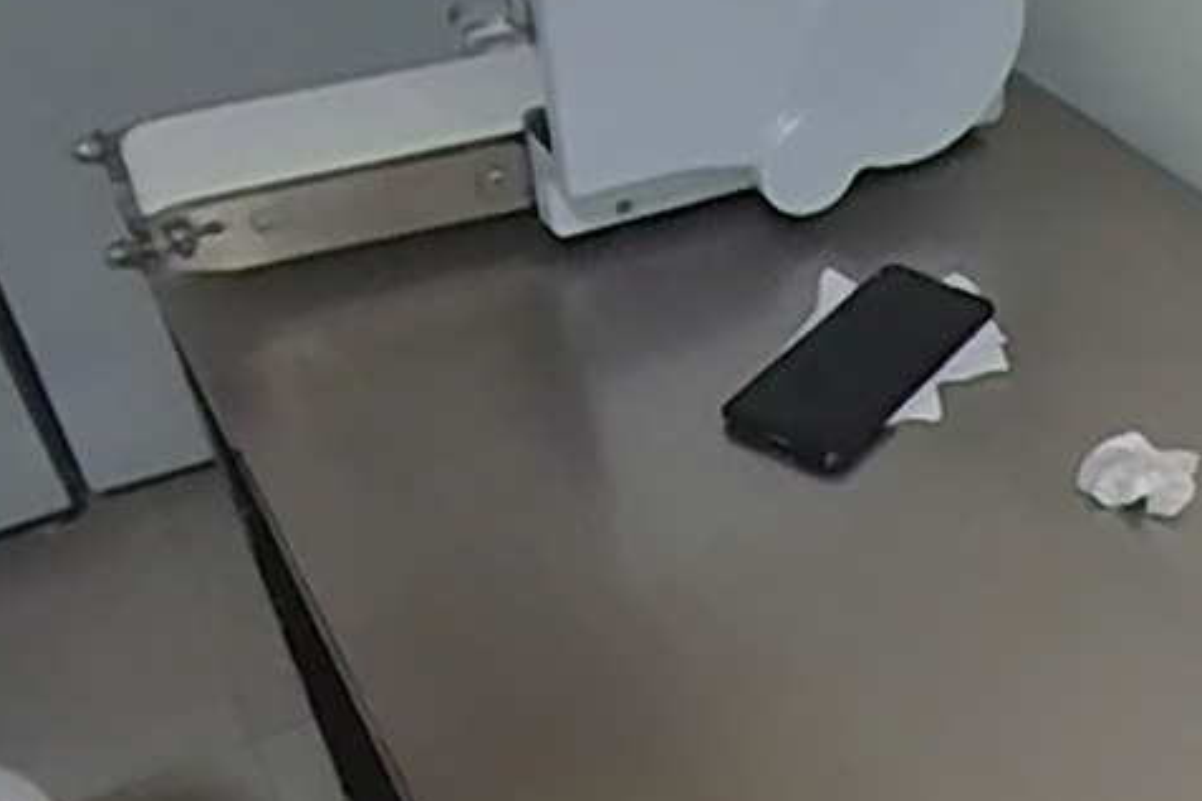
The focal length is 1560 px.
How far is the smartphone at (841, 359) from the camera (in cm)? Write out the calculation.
Opposite edges: (766, 456), (943, 280)
True size across the line of sight: about 13.8 cm
Size in the image = sqrt((943 - 766)^2 + (456 - 280)^2) = 250 px
Distance = focal length * true size / size in the image = 1560 * 13.8 / 250 = 86.1 cm
